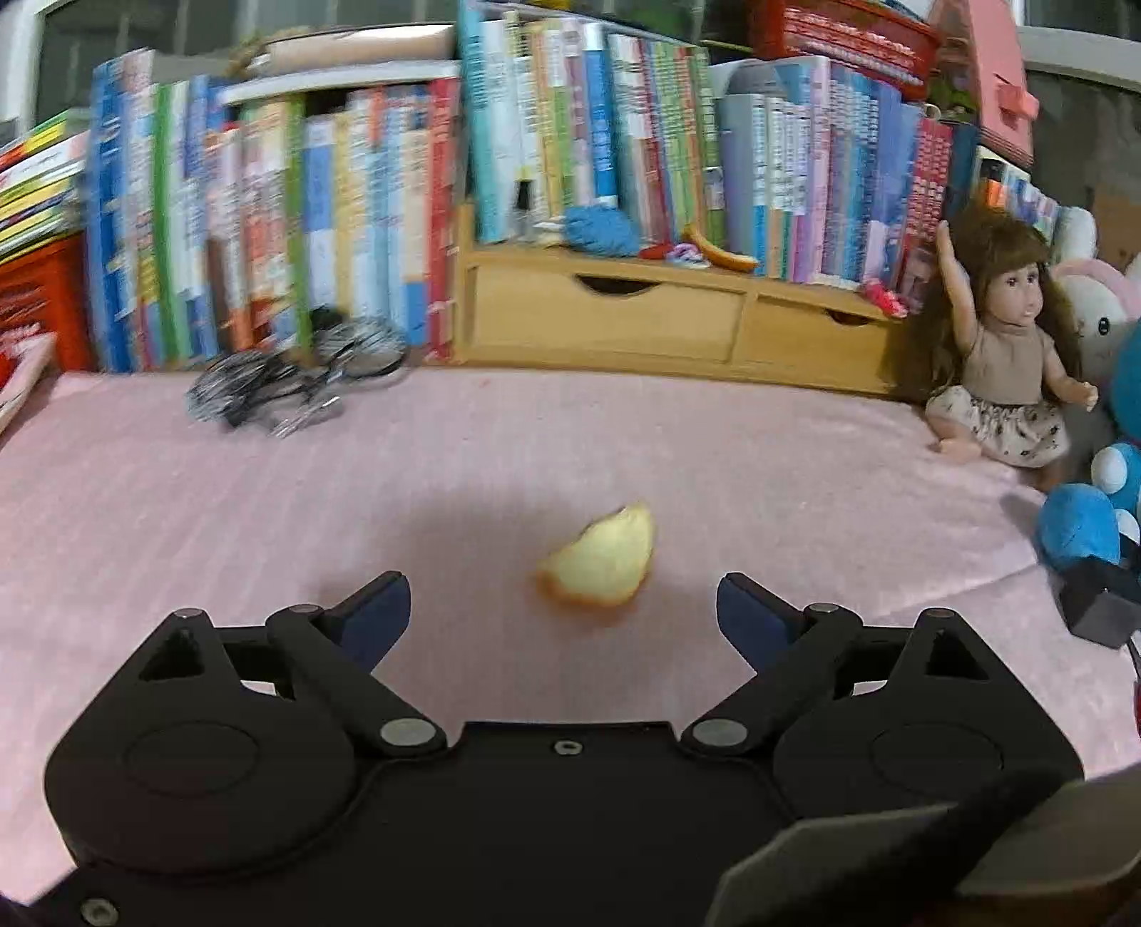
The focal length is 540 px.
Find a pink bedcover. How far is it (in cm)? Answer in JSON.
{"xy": [213, 514], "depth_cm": 23.9}
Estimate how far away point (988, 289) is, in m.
0.354
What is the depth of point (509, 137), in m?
0.395
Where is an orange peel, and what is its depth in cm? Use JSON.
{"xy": [599, 557], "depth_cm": 23.3}
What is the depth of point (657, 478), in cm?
31.3
